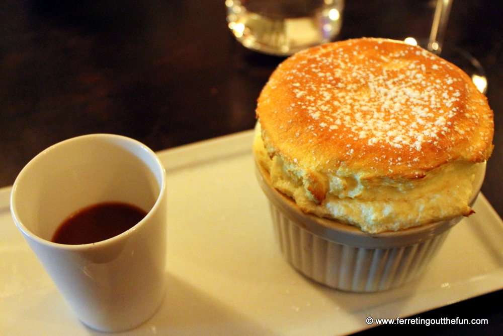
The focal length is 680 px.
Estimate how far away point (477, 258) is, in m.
0.30
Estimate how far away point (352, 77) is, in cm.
28.9
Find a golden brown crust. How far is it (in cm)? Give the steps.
Location: (373, 113)
Endpoints: (256, 111), (492, 117)
Span in pixels = √((492 − 256)² + (117 − 111)²) = 236 px
True span ≈ 9.5 cm
Distance = focal length × true span ÷ span in pixels = 680 × 9.5 ÷ 236 = 27.4 cm
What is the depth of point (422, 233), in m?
0.26
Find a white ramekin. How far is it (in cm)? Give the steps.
Location: (354, 246)
Endpoints: (277, 236), (434, 254)
Span in pixels = √((434 − 277)² + (254 − 236)²) = 158 px
True span ≈ 6.5 cm
Distance = focal length × true span ÷ span in pixels = 680 × 6.5 ÷ 158 = 28.0 cm
